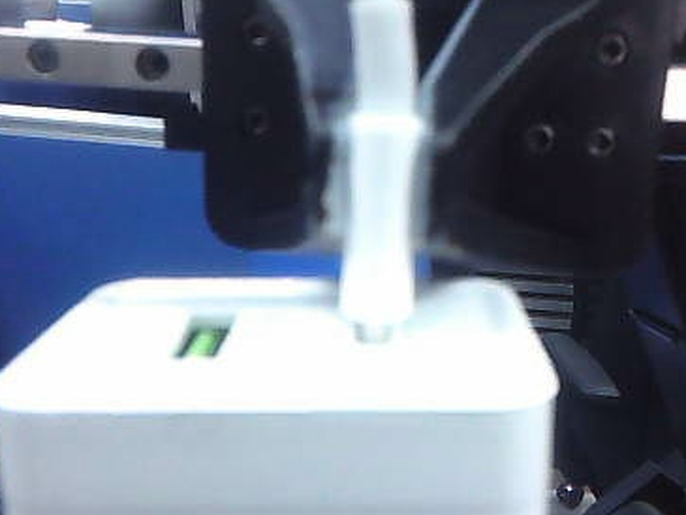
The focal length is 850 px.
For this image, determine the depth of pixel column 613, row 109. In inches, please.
5.2
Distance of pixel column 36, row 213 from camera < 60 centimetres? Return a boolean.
false
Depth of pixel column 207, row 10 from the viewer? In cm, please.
14.1
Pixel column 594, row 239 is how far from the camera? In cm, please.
13.3
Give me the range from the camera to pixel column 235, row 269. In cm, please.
85.5
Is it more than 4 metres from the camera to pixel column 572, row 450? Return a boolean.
false
